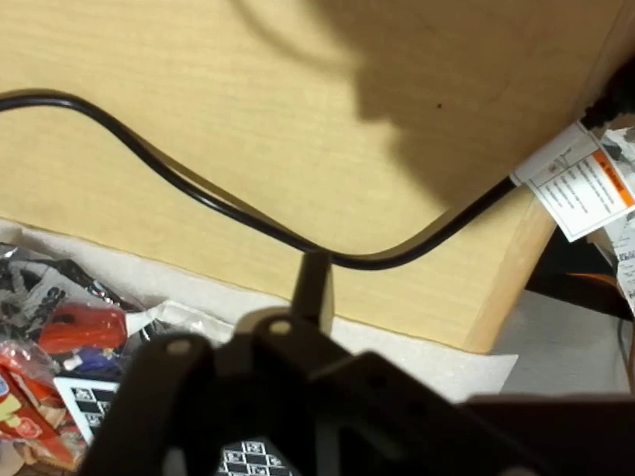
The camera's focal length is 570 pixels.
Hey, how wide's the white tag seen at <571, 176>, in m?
0.044 m.

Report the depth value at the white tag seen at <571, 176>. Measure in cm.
31.9 cm.

